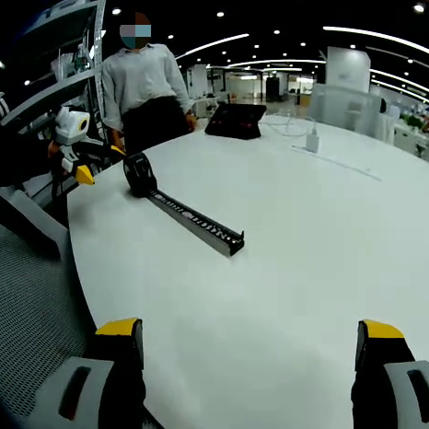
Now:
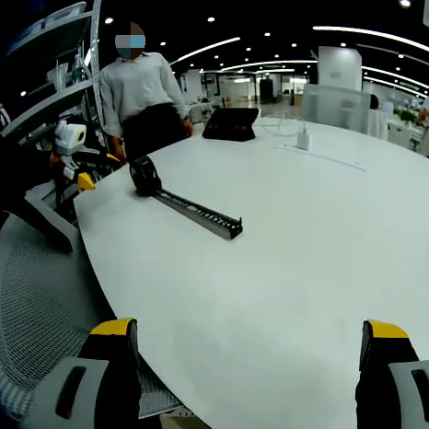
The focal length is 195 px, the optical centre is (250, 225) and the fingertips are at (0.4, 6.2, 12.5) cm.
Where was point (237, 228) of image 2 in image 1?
[238, 243]
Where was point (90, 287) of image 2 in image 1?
[75, 295]
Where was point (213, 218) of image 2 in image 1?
[210, 229]
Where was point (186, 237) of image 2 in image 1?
[179, 249]
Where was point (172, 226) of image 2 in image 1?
[165, 232]
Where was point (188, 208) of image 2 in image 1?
[183, 214]
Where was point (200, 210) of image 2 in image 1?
[196, 218]
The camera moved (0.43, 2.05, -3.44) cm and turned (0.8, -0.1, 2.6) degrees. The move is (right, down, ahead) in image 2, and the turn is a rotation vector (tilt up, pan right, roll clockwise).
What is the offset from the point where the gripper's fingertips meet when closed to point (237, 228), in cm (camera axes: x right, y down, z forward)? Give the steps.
In image 1: (238, 243)
Lens distortion: small
Without the rotation = (238, 243) rotated by (-0.8, 0.1, -2.6) degrees = (239, 246)
Disparity in y = 246 - 228 = 18 px
Pixels from centre = 246 - 225 = 21 px
Depth = (focal length * move down - pixels from centre * move ahead) / disparity = (195 * 2.05 - 21 * (-3.44)) / 18 = (399.75 - (-72.24)) / 18 = 471.99 / 18 = 26.2 cm
Right of the camera = (x - centre x) * depth / focal length = (237 - 250) * 26.2 / 195 = -1.7 cm
Down from the camera = (y - centre y) * depth / focal length = (228 - 225) * 26.2 / 195 = 0.4 cm
From the fingertips = (right, down, depth) - fingertips = (-1.7, 0.4, 26.2) - (0.4, 6.2, 12.5) = (-2.1, -5.8, 13.7) cm
Is that point where the fingertips would close? no
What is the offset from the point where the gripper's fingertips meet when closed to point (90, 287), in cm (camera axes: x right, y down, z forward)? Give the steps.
In image 1: (75, 295)
Lens distortion: too large to triangulate
Depth: about 21.6 cm
Right of the camera: about -24.8 cm
Down from the camera: about 9.6 cm
From the fingertips = (right, down, depth) - fingertips = (-24.8, 9.6, 21.6) - (0.4, 6.2, 12.5) = (-25.2, 3.4, 9.1) cm
Is that point where the fingertips would close? no
